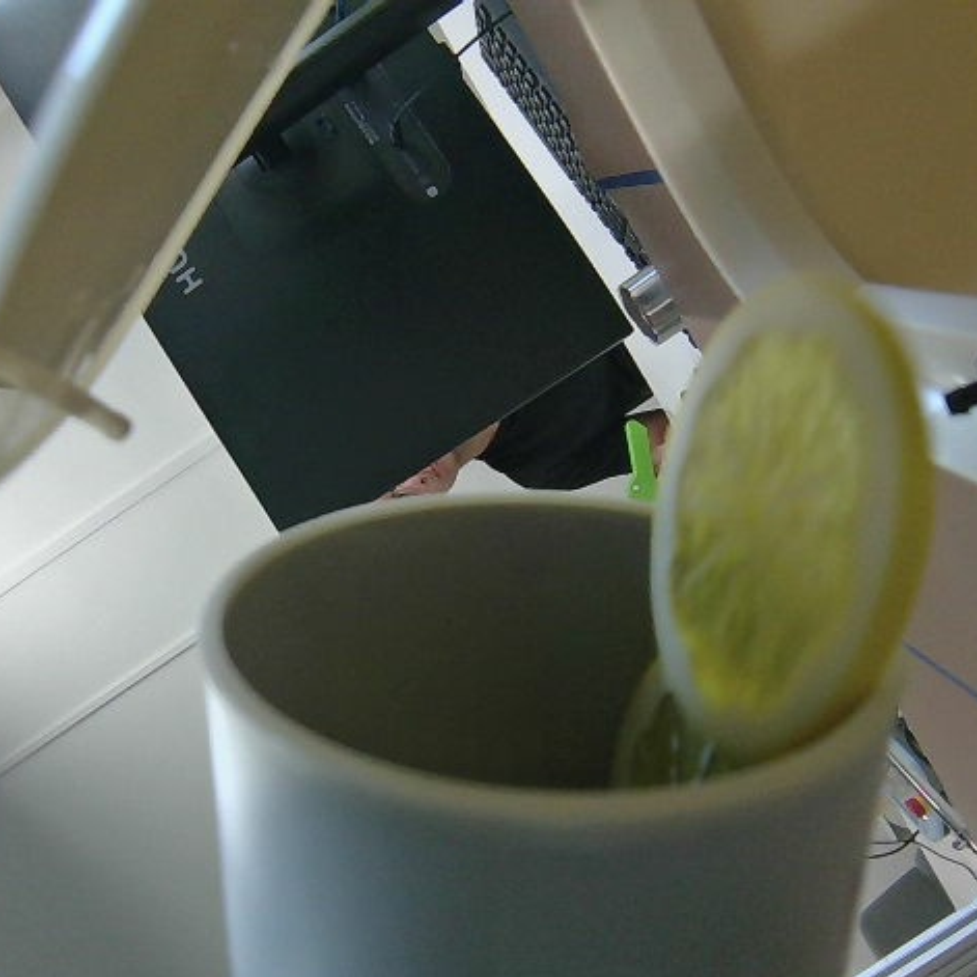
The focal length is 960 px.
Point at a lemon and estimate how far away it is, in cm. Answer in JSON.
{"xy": [795, 482], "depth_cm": 11.5}
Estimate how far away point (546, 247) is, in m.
0.747
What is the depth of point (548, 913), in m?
0.085
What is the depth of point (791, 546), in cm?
11.1
